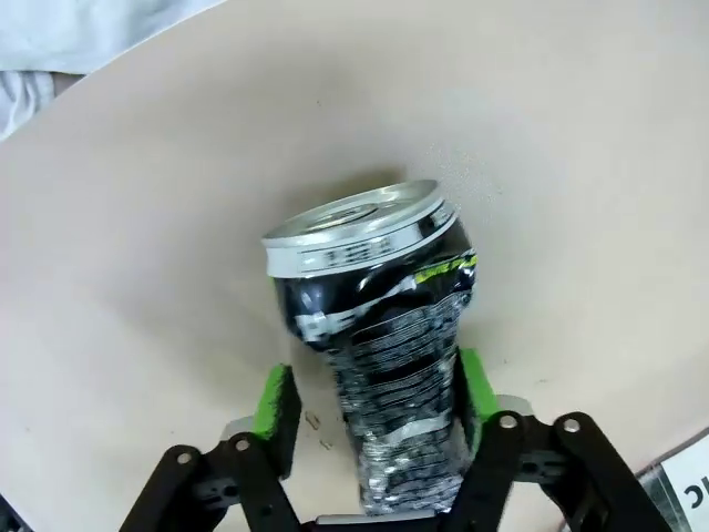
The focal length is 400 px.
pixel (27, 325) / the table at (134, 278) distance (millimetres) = 80
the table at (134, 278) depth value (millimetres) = 147
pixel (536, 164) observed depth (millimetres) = 136
